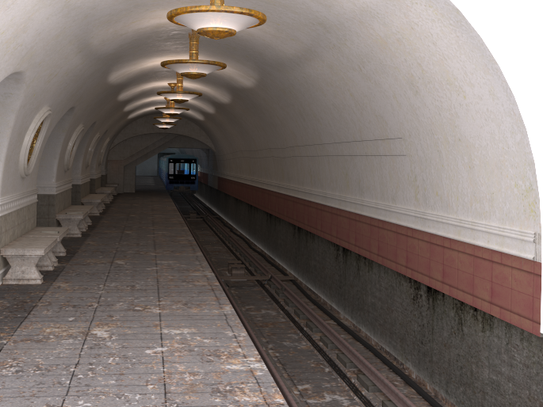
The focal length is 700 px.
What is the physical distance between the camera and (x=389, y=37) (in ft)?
25.7

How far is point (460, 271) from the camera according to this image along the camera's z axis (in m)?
8.12

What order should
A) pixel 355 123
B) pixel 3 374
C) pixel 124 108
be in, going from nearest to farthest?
pixel 3 374 < pixel 355 123 < pixel 124 108

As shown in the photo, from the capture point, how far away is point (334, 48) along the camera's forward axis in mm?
9558

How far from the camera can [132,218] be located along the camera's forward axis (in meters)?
21.2

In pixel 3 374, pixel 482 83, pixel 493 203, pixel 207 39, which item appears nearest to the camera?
pixel 3 374

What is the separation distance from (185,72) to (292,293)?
5547 mm

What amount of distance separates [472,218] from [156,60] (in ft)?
30.0

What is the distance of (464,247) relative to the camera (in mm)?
7996

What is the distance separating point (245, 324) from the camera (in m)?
11.4

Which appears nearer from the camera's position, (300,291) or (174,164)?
(300,291)

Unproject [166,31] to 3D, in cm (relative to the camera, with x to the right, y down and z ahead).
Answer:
(-176, -289, 1158)

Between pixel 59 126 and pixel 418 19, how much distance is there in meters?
10.2

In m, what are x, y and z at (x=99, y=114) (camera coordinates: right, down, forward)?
(-4.84, -2.51, 19.52)

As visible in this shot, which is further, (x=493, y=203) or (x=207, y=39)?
(x=207, y=39)

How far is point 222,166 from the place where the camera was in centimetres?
3334

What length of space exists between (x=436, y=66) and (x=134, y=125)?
28.0m

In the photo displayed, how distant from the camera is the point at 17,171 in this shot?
10822mm

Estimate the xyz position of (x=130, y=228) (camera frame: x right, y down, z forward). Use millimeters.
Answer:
(-3649, 644, 18109)

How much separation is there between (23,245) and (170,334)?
403 cm

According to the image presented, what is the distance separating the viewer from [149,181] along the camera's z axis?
53.6 meters

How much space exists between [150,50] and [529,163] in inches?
341

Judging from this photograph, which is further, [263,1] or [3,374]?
[263,1]
